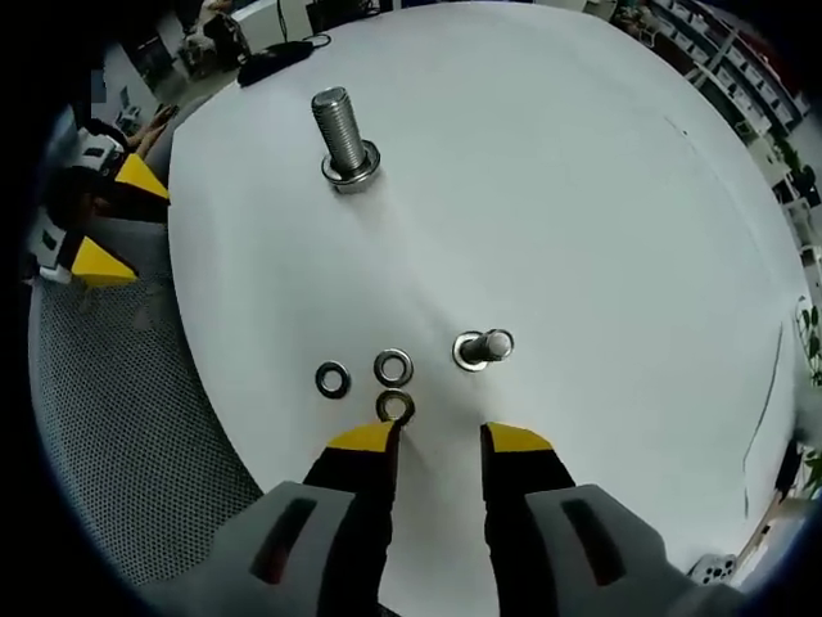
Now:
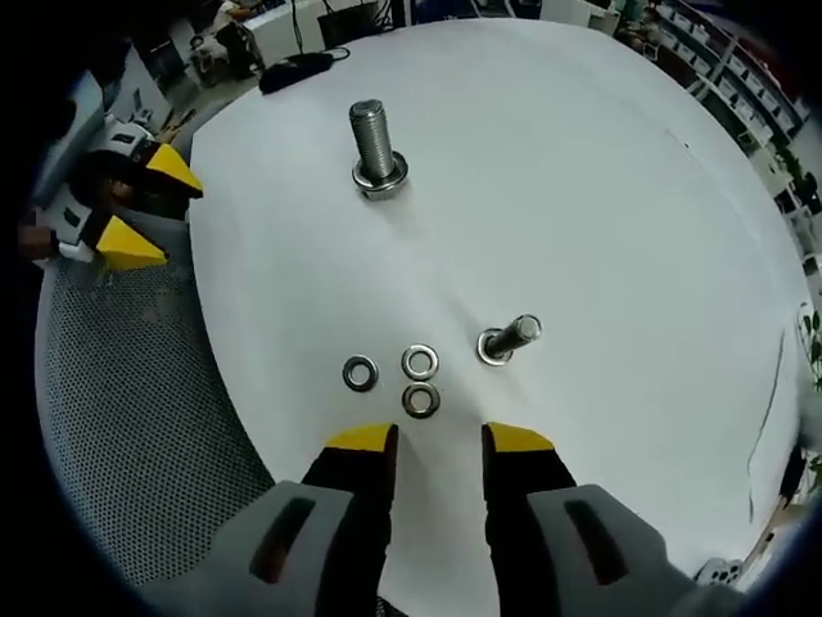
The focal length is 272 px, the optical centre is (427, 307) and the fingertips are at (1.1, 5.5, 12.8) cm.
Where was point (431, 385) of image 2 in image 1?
[405, 391]
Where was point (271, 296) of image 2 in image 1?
[245, 302]
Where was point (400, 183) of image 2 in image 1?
[371, 174]
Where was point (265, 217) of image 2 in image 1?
[240, 218]
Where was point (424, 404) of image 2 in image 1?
[399, 410]
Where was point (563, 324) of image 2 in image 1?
[547, 323]
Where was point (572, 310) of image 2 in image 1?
[557, 308]
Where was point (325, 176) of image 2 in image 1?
[297, 172]
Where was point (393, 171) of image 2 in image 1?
[364, 162]
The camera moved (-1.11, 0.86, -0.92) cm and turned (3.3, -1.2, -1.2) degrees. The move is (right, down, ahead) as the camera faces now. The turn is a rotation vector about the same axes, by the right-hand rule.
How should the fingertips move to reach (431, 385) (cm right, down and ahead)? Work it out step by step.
Same point in image 1: (405, 391)
Lens distortion: small
With the camera's turn undone = (405, 391) rotated by (-3.3, 1.2, 1.2) degrees = (408, 408)
Disparity in x = 408 - 431 = -23 px
Pixels from centre = 408 - 427 = -19 px
Depth = (focal length · move right - pixels from centre · move ahead) / disparity = (272 · (-1.11) - (-19) · (-0.92)) / (-23) = (-301.92 - 17.48) / (-23) = -319.4 / (-23) = 13.9 cm
Right of the camera = (x - centre x) · depth / focal length = (431 - 427) · 13.9 / 272 = 0.2 cm
Down from the camera = (y - centre y) · depth / focal length = (385 - 307) · 13.9 / 272 = 4.0 cm
From the fingertips = (right, down, depth) - fingertips = (0.2, 4.0, 13.9) - (1.1, 5.5, 12.8) = (-0.9, -1.5, 1.1) cm
Between the fingers? maybe
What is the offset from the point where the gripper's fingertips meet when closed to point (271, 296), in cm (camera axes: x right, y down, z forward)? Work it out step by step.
Same point in image 1: (245, 302)
Lens distortion: too large to triangulate
Depth ≈ 15.5 cm
Right of the camera ≈ -10.0 cm
Down from the camera ≈ -0.7 cm
From the fingertips = (right, down, depth) - fingertips = (-10.0, -0.7, 15.5) - (1.1, 5.5, 12.8) = (-11.1, -6.2, 2.7) cm
Between the fingers? no
